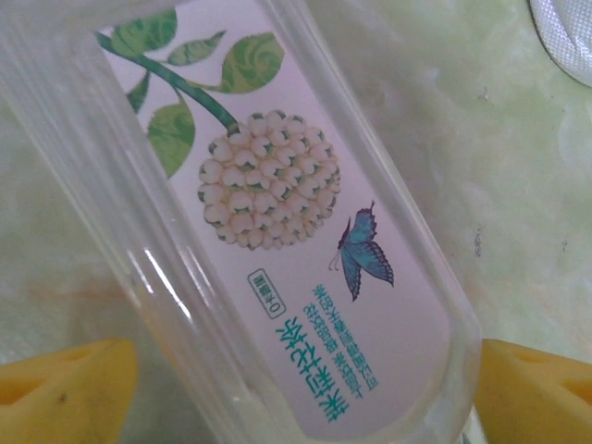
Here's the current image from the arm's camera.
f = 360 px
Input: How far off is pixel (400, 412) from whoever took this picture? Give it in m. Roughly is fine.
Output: 0.06 m
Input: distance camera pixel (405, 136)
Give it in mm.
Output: 135 mm
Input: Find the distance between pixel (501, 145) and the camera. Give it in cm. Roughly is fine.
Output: 15 cm
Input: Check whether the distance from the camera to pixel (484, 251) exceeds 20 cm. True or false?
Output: False
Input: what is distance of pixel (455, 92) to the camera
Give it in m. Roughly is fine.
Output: 0.14 m
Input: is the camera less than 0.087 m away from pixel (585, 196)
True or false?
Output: False
